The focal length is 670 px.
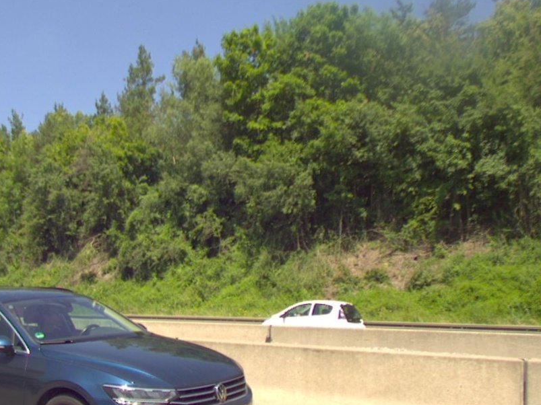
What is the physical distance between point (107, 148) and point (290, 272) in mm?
18985

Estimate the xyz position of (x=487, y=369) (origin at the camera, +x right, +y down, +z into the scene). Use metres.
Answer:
(1.76, 1.37, 6.03)

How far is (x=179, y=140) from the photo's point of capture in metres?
46.8

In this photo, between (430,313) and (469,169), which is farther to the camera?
(469,169)

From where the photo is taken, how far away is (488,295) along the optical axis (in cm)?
3114

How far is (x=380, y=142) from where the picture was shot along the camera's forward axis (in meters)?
38.6

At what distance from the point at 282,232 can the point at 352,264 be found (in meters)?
4.37

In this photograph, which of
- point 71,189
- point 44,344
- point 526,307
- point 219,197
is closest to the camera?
point 44,344

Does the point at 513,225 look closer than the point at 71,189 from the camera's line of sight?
Yes

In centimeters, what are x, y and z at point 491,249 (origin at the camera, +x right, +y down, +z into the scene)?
(1021, 233, 3506)

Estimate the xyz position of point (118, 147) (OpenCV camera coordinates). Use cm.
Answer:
(-1052, -380, 4647)

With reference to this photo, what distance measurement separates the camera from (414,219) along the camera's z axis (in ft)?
124

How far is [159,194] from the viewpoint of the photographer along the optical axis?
1788 inches

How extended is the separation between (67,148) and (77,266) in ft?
37.4

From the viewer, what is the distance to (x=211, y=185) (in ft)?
139

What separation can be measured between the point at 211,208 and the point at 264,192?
4671 mm

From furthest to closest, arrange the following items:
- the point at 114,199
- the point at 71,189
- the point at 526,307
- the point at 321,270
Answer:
1. the point at 71,189
2. the point at 114,199
3. the point at 321,270
4. the point at 526,307

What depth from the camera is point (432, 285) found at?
33.9 meters

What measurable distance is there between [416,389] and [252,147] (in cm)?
3615

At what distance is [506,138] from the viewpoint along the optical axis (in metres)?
36.0

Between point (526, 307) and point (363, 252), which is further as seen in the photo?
point (363, 252)

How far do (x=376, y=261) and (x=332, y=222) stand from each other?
5651mm

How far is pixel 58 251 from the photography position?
5001cm
